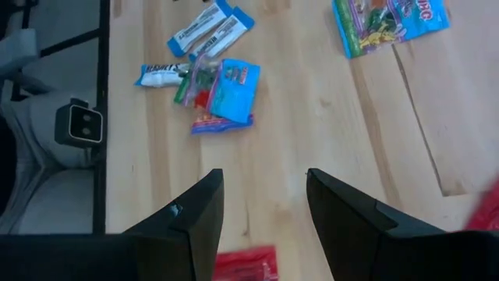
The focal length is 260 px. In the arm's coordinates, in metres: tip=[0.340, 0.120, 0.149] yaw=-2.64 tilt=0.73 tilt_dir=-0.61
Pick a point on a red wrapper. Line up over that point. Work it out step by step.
Red wrapper: at (245, 266)
Spot straight below the gripper: (317, 199)
Gap right in the image ≈ -0.071 m
Gap up in the image ≈ -0.063 m
Image right, in the arm's axes = (cos(yaw), sin(yaw)) = (cos(-2.64), sin(-2.64)) = (-0.877, -0.481)
Image up, in the arm's axes = (-sin(yaw), cos(yaw)) = (0.481, -0.877)
Move = gap right × image right + gap up × image up = -0.071 × (-0.877, -0.481) + (-0.063) × (0.481, -0.877) = (0.032, 0.089) m
Target = tip + move = (0.340, 0.120) + (0.032, 0.089) = (0.372, 0.209) m
Length of the move = √(0.032² + 0.089²) = 0.095 m
Lined up already (within 0.02 m)? 0.095 ≥ 0.02, so no
